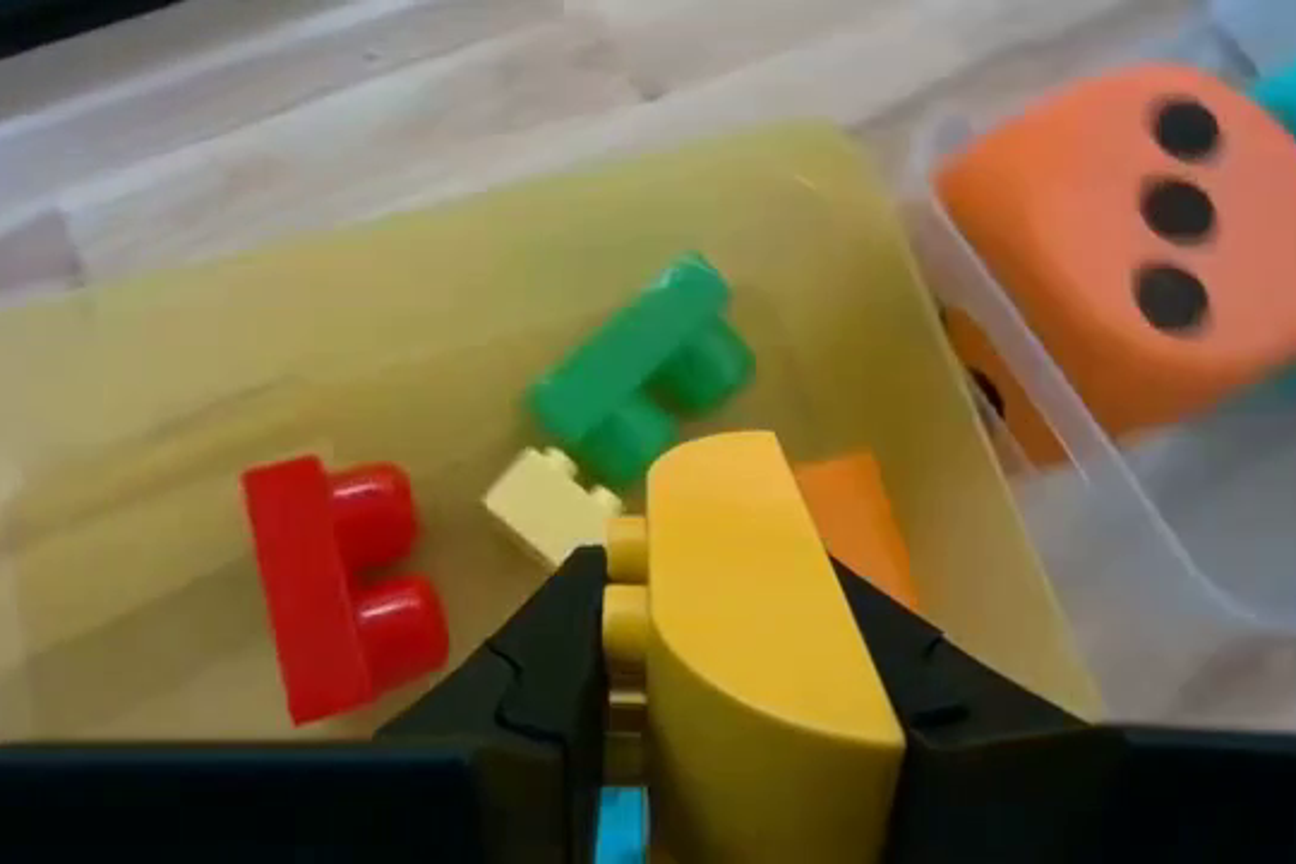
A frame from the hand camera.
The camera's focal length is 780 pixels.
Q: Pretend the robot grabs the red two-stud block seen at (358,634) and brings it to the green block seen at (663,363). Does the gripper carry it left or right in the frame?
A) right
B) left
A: A
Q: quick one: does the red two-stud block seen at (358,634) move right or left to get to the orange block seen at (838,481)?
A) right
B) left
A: A
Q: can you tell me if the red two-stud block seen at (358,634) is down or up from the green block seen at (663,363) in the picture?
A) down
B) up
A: A
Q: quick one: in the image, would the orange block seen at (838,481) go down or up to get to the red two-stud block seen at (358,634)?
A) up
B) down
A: B
